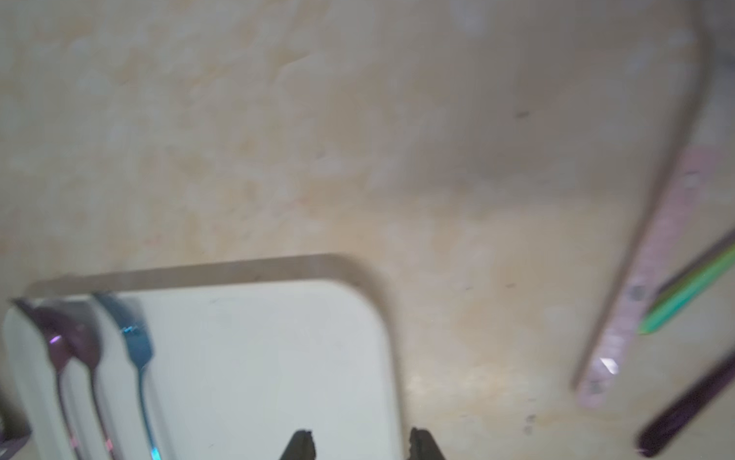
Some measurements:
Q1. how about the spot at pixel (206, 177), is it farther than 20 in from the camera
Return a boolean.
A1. false

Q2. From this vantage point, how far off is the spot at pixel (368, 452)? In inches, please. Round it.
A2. 8 in

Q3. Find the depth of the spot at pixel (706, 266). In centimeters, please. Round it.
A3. 14 cm

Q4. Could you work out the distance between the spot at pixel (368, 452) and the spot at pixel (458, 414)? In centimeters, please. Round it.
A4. 6 cm

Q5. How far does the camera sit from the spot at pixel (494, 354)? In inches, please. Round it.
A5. 7 in

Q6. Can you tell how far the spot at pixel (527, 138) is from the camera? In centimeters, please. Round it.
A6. 15 cm

